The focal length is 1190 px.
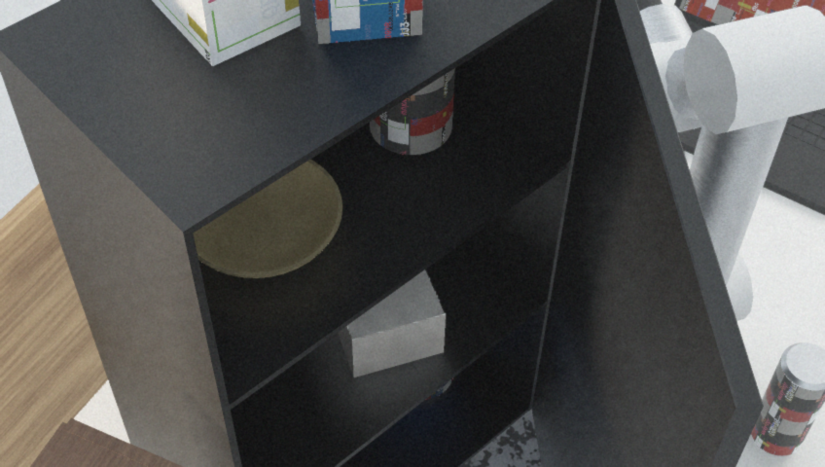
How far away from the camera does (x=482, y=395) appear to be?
1238mm

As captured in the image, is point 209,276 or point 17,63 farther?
point 209,276

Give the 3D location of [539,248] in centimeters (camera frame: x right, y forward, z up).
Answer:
(11.1, 104.5, -1.3)

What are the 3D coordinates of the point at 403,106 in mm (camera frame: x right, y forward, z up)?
(-7, 893, 95)

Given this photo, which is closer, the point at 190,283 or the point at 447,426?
the point at 190,283

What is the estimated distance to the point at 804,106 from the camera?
95.1cm

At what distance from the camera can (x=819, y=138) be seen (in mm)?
1467

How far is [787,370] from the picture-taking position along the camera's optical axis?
111.2 centimetres

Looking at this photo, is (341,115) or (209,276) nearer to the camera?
(341,115)

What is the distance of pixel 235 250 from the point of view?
0.874m

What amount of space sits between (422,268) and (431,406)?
0.389m

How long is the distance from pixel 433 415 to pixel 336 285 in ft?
1.312

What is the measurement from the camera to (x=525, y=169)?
0.932 metres

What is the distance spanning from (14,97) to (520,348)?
1.894ft

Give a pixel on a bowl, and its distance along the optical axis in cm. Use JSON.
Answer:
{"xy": [274, 226], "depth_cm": 88.8}

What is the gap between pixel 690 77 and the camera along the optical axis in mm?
986

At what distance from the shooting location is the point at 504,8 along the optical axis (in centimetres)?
76.7

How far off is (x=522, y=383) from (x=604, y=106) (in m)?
0.457
